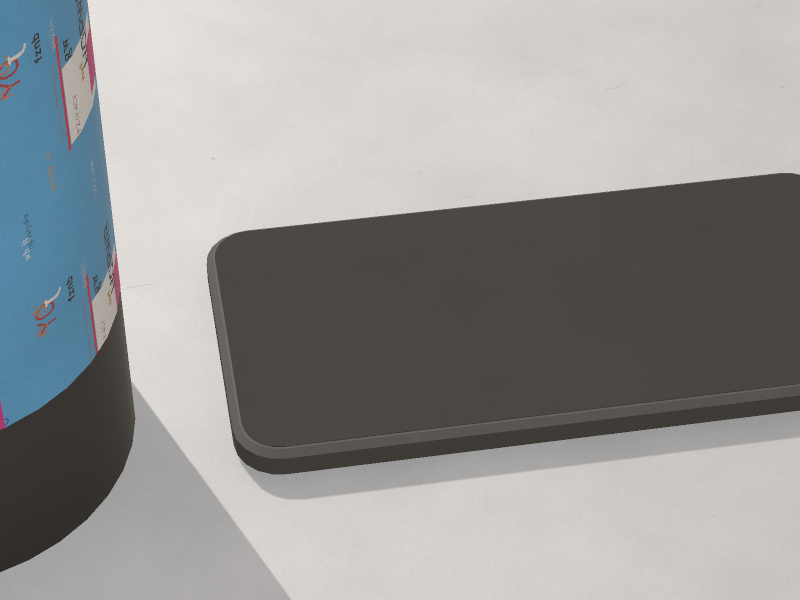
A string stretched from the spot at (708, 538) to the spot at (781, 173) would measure 11 cm.
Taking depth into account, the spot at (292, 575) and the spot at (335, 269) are 8 cm apart.
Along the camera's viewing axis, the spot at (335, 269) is 47 cm out.
